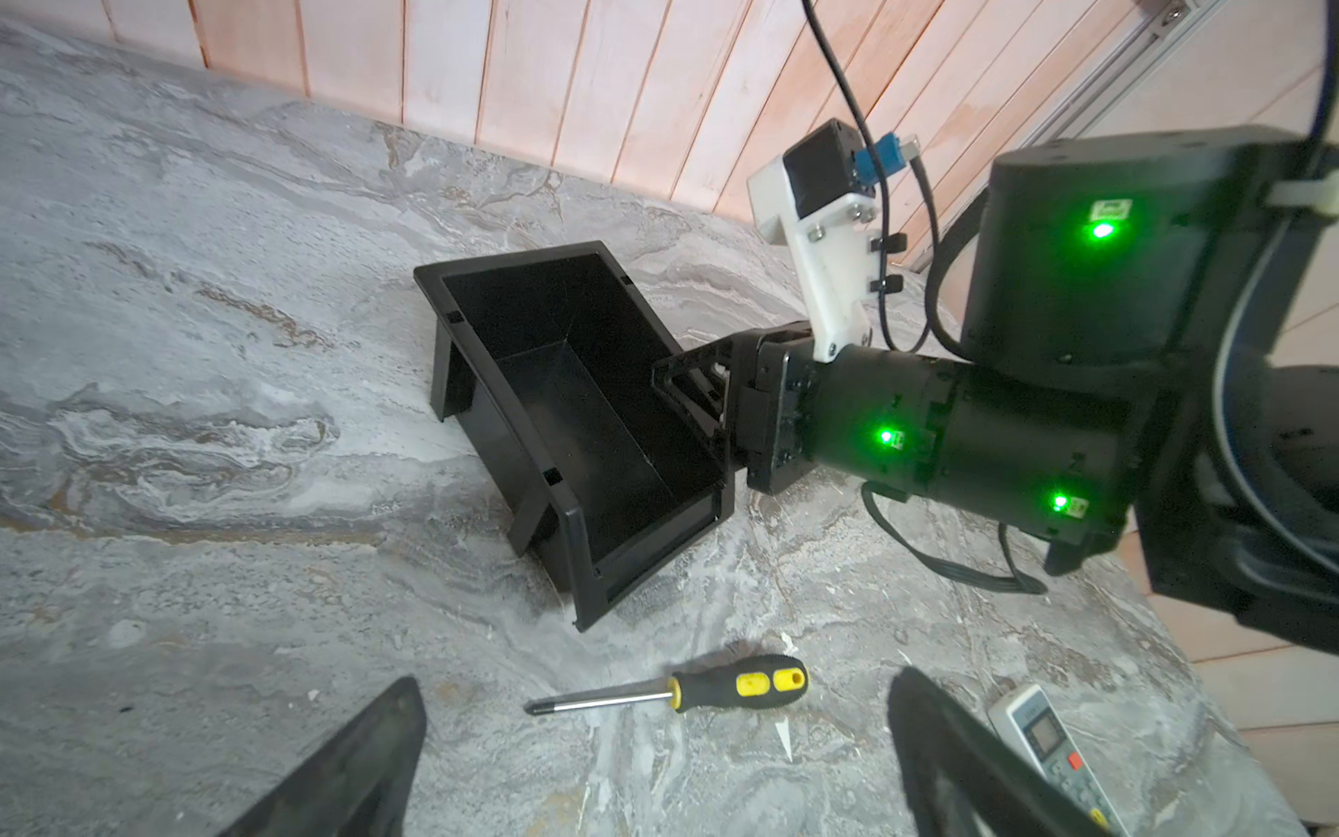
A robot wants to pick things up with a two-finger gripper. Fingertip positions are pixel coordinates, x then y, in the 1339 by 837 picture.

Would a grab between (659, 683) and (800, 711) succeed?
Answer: Yes

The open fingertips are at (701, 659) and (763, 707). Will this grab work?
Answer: No

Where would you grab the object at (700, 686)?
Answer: [[731, 730], [733, 640]]

